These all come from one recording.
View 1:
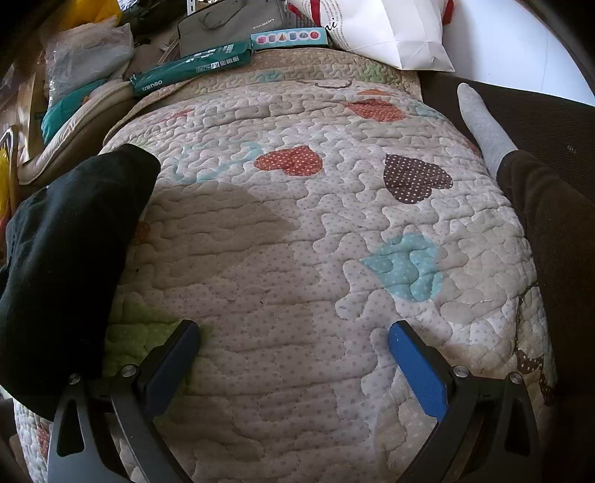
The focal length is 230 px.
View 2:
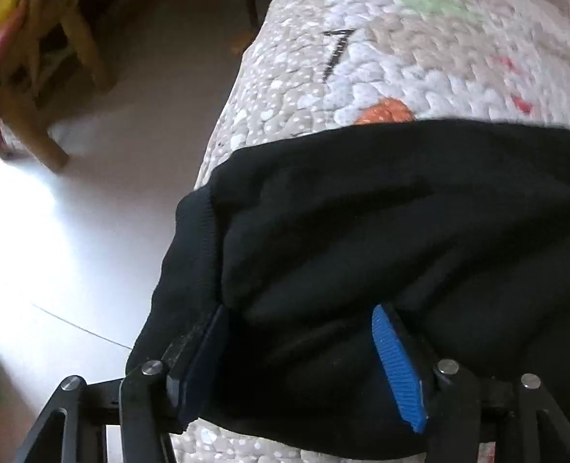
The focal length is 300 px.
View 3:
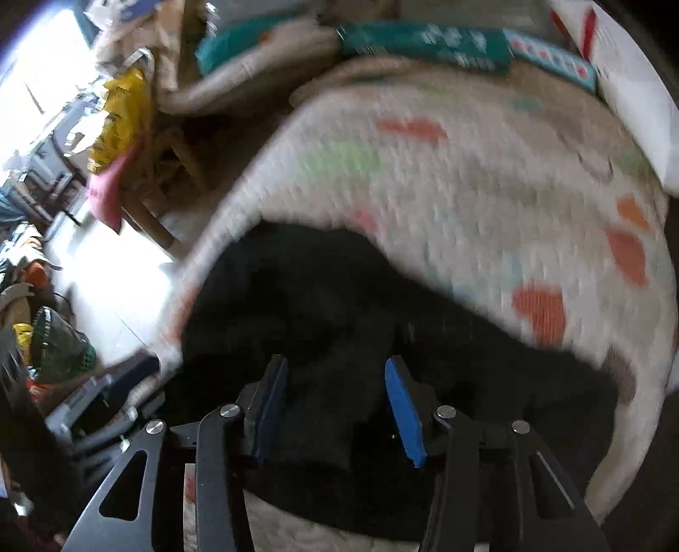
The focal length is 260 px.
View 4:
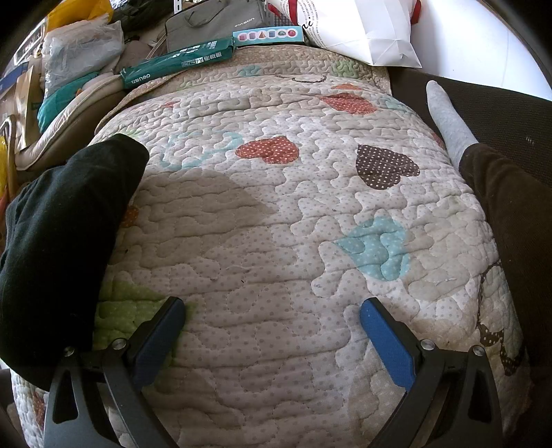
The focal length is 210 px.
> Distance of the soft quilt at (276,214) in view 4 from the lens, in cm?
15.2 cm.
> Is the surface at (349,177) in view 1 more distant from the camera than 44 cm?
No.
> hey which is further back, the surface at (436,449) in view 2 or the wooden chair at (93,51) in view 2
The wooden chair at (93,51) in view 2.
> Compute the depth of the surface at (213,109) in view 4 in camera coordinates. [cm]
26.4 cm.
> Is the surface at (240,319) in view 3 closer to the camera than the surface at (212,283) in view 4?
No.
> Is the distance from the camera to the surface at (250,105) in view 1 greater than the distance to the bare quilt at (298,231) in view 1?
Yes.
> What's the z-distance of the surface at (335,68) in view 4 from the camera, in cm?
41.2 cm.
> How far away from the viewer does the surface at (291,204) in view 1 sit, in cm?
16.8 cm.
